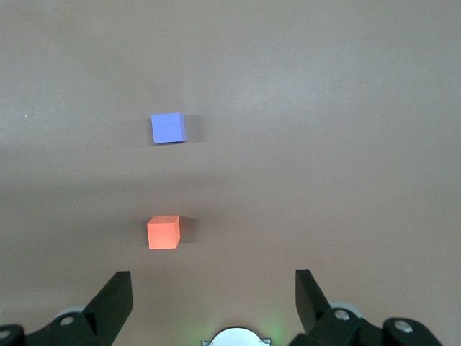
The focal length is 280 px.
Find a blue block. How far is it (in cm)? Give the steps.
Location: (168, 126)
Endpoints: (153, 129), (184, 126)
Apparent span = sqrt((184 - 153)**2 + (129 - 126)**2) = 31 px
Actual span ~ 6.7 cm
Distance from the camera = focal length * actual span / apparent span = 280 * 6.7 / 31 = 60.5 cm
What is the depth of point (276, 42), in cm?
61.5
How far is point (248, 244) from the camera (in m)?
0.701
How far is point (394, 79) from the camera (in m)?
0.628
